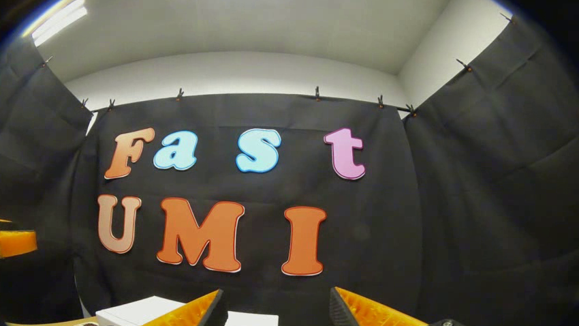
Operator: quick q: point x=298, y=43 under 420 cm from the cam? True or false?
Robot: true
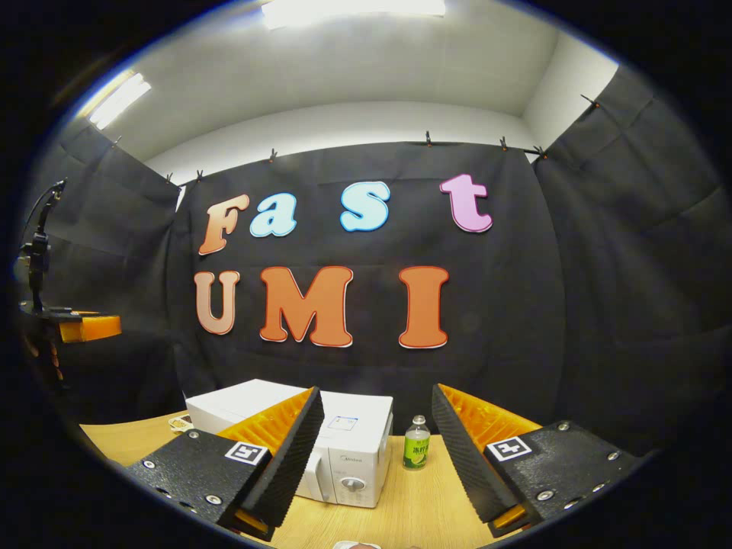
Operator: quick q: the microwave at pixel x=351, y=461 under 60 cm from the cam? True or false?
Robot: true
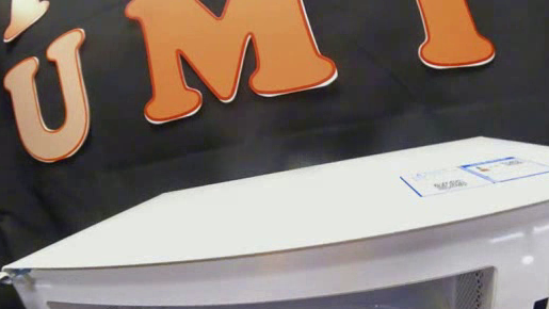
Operator: quick q: the white microwave oven at pixel x=401, y=222 under 9 cm from the cam? True or false?
Robot: false
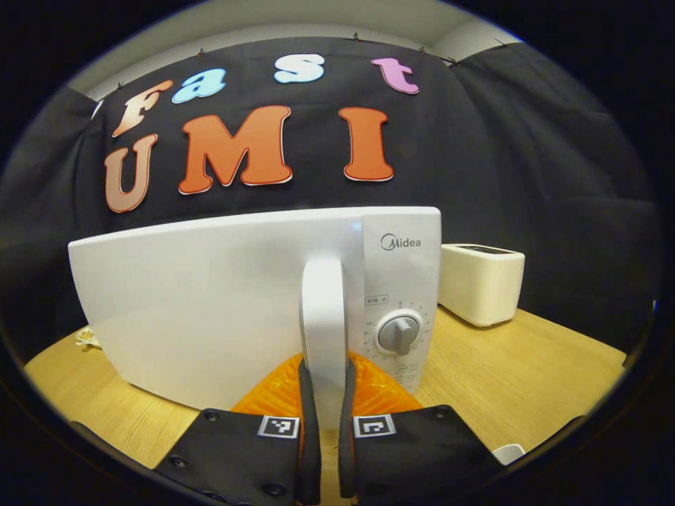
Operator: quick q: the white microwave at pixel x=208, y=310 under 20 cm from the cam? True or false?
Robot: true
